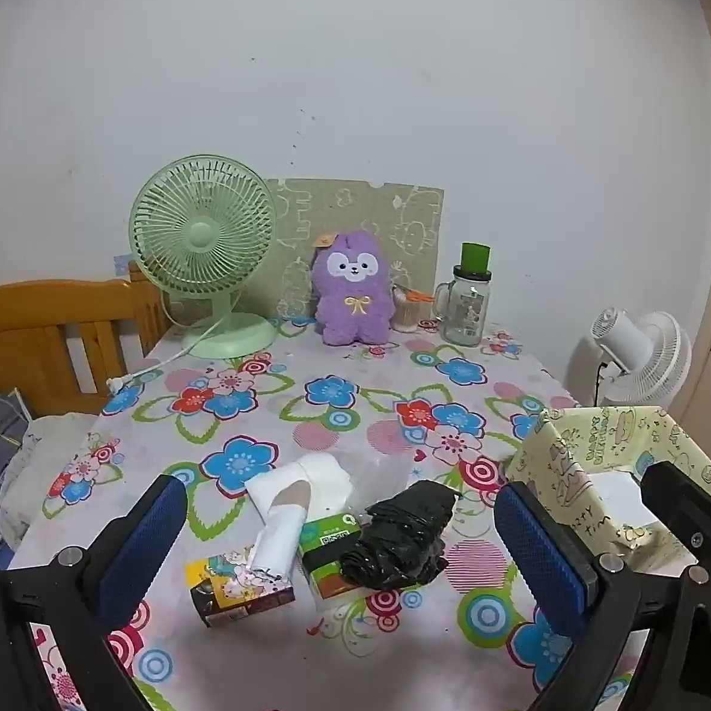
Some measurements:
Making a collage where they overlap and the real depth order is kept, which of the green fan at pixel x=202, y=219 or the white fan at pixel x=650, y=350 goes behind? The white fan.
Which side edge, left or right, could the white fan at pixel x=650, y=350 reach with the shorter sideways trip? Right.
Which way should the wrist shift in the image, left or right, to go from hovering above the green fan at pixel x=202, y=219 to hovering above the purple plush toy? Right.
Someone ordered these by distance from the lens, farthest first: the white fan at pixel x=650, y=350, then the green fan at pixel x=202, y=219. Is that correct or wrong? Correct.
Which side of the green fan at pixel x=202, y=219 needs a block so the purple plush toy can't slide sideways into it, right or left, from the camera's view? Right.
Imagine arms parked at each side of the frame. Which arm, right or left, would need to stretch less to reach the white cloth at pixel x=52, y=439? Left.
